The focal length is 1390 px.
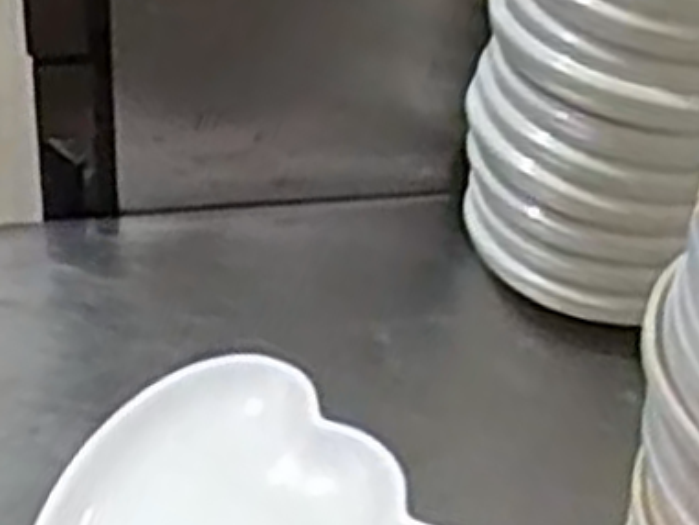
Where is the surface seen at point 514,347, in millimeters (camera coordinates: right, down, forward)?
(94, 49, 828)

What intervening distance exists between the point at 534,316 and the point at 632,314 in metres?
0.059

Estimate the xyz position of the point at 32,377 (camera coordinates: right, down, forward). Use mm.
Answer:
(-179, 65, 776)

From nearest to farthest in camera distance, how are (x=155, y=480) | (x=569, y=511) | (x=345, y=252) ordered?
(x=155, y=480) < (x=569, y=511) < (x=345, y=252)

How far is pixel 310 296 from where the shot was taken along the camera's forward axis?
33.71 inches

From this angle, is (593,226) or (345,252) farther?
(345,252)

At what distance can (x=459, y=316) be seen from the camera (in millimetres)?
847

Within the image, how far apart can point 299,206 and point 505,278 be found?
0.150 metres

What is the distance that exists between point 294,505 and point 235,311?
0.289 m

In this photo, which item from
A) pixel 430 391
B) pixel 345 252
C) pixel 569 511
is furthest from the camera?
pixel 345 252

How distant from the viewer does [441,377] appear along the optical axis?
80.9 cm

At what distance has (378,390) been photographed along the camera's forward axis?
807 millimetres

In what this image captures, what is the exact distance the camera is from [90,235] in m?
0.909

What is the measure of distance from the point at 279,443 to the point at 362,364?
240 mm

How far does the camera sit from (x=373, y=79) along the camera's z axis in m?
1.004

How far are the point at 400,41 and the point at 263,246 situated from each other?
182 mm

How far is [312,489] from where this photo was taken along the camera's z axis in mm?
566

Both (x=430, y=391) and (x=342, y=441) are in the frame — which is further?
(x=430, y=391)

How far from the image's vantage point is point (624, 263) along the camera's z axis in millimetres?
802

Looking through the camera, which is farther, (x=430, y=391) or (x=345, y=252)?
(x=345, y=252)

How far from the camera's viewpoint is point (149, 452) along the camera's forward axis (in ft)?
1.934

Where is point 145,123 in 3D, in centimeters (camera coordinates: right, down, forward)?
(-13.4, -9.1, 90.3)

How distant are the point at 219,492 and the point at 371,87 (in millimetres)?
494
